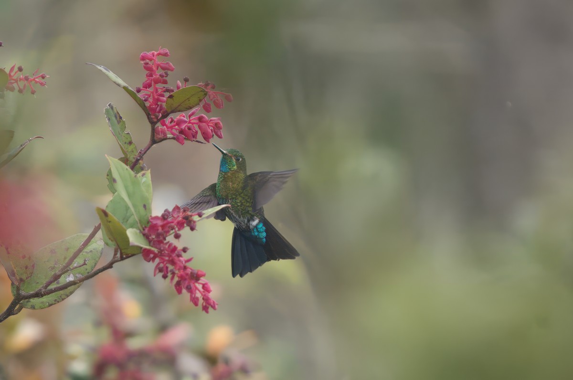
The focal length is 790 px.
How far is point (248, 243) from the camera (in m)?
0.696
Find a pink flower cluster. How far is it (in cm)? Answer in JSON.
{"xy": [175, 257], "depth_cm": 49.8}
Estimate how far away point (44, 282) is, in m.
0.520
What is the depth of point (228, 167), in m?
0.686
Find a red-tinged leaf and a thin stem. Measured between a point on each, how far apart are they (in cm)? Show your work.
Red-tinged leaf: at (55, 263), depth ≈ 52.3 cm
Thin stem: at (72, 258), depth ≈ 49.7 cm
Gap in the image plane ≈ 1.9 cm
Depth gap = 52.3 − 49.7 = 2.6 cm
Straight-line distance = √(gap in the image plane² + depth gap²) = √(1.9² + 2.6²) = 3.2 cm
